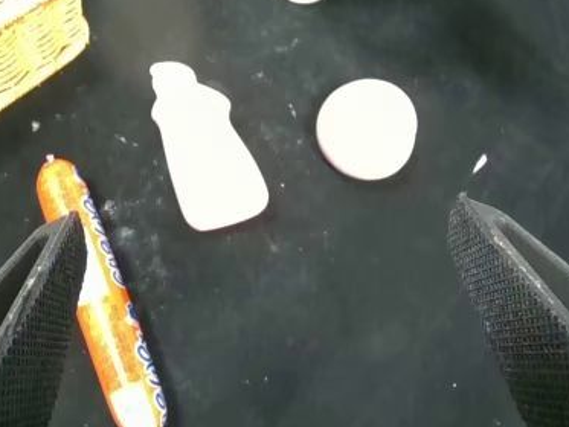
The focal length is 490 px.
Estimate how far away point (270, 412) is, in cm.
28.0
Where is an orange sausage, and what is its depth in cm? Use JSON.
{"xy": [106, 310], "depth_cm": 26.1}
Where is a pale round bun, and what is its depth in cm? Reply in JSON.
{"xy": [366, 116], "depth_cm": 32.7}
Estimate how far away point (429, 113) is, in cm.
37.9
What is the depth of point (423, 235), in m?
0.338
